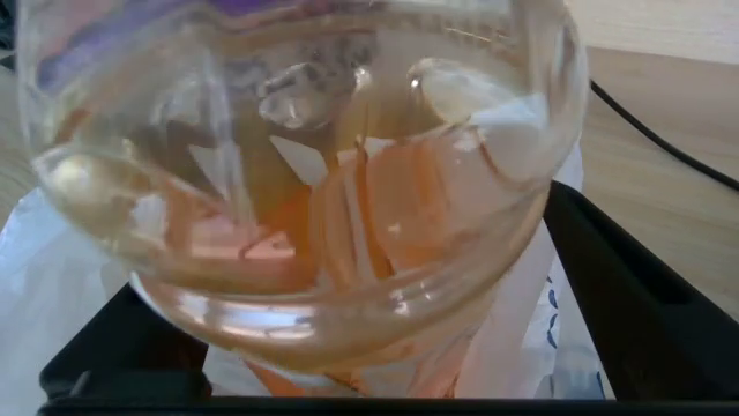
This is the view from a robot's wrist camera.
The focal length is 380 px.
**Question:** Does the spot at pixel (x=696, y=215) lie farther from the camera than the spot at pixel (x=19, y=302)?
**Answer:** Yes

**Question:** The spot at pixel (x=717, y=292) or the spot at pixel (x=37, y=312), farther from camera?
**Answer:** spot at pixel (x=717, y=292)

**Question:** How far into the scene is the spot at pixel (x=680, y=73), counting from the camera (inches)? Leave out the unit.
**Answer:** 12.3

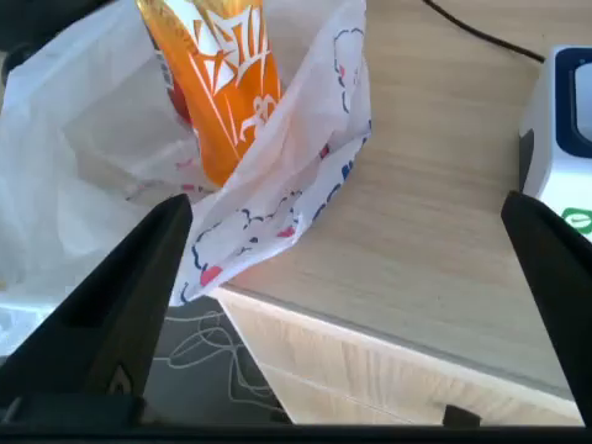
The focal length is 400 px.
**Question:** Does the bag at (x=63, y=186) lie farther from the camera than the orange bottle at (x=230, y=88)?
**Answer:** Yes

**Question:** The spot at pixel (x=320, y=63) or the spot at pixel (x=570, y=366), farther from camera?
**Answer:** spot at pixel (x=320, y=63)

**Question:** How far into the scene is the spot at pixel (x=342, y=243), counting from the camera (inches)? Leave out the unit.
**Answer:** 9.2

